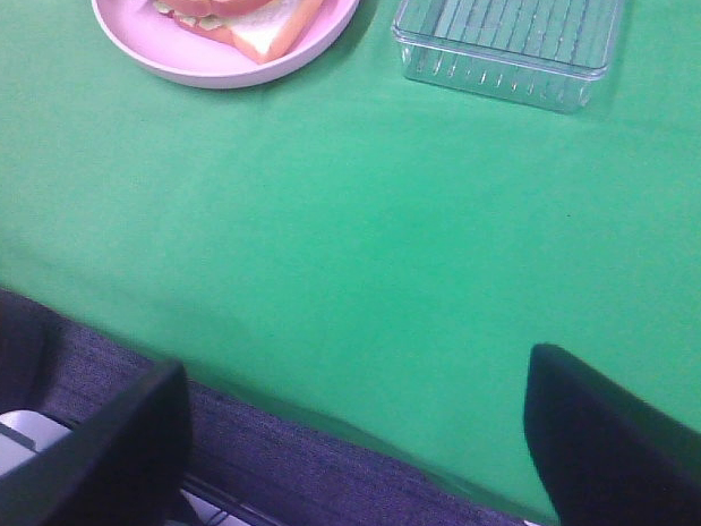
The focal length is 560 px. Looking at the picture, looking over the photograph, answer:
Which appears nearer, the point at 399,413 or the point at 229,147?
the point at 399,413

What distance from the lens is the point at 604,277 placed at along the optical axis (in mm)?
335

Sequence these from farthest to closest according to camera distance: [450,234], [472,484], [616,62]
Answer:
[616,62]
[450,234]
[472,484]

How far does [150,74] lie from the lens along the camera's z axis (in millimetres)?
420

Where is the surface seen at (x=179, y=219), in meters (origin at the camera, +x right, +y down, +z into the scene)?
(-0.114, -0.029, 0.376)

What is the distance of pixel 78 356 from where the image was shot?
1.25 metres

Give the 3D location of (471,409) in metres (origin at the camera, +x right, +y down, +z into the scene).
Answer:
(0.066, 0.080, 0.315)

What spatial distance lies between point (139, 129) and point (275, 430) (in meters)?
0.86

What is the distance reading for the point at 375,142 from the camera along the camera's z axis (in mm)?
382

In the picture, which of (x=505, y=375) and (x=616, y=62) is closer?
(x=505, y=375)

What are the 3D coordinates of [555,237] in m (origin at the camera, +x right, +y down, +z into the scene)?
(0.125, -0.016, 0.346)

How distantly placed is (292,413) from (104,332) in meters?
0.13

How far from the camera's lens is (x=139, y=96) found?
41.3 cm

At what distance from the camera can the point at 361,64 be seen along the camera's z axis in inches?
16.00

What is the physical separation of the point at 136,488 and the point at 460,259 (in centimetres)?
27.5

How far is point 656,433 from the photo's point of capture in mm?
84

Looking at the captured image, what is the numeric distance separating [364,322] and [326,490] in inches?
33.88

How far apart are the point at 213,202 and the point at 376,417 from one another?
17.5cm

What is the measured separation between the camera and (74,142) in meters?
0.41

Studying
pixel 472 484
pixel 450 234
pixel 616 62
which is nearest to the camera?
pixel 472 484

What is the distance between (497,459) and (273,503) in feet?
2.96

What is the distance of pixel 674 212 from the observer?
34.5 cm

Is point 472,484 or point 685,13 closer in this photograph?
point 472,484
